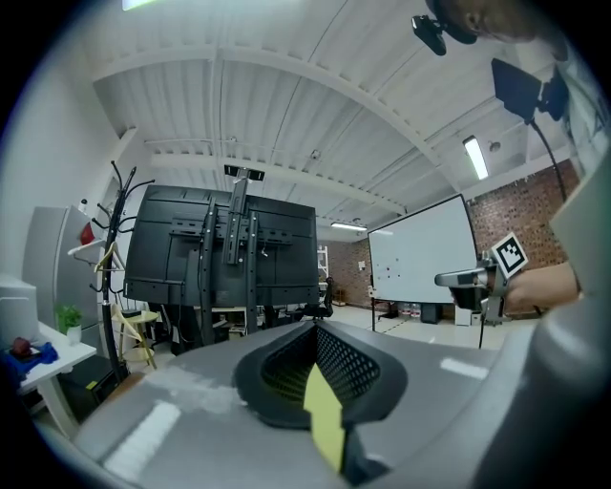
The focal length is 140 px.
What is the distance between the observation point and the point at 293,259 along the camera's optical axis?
0.899 m

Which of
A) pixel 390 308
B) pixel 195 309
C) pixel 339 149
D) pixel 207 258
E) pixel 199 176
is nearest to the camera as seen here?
pixel 207 258

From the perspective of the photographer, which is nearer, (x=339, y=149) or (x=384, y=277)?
(x=384, y=277)

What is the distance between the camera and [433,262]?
106.4 cm

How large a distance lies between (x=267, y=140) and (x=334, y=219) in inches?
110.88

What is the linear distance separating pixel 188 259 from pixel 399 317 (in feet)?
13.065

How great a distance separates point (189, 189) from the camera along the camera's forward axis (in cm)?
71.7

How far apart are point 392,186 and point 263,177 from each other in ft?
8.953

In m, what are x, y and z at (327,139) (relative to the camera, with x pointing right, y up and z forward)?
(0.256, 1.430, 1.661)

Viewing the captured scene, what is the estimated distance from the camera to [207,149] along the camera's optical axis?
1624mm

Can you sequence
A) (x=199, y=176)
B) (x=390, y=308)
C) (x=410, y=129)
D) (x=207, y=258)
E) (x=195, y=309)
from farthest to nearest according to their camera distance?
(x=390, y=308)
(x=199, y=176)
(x=410, y=129)
(x=195, y=309)
(x=207, y=258)

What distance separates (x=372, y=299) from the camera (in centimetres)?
167.6

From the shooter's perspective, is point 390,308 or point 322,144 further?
point 390,308

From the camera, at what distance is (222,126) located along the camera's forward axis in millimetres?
1330

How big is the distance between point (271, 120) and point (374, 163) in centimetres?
166.4

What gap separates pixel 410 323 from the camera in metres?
2.478

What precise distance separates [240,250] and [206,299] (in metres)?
0.299

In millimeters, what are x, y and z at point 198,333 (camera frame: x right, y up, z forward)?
(-1021, -804, 1021)

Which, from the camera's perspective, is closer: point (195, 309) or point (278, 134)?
point (195, 309)

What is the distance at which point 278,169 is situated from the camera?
2125 mm

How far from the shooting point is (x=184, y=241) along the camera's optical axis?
2.088ft

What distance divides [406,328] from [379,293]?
1628mm

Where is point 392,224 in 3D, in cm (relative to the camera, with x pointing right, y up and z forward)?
(96.2, 25.2, 150.8)
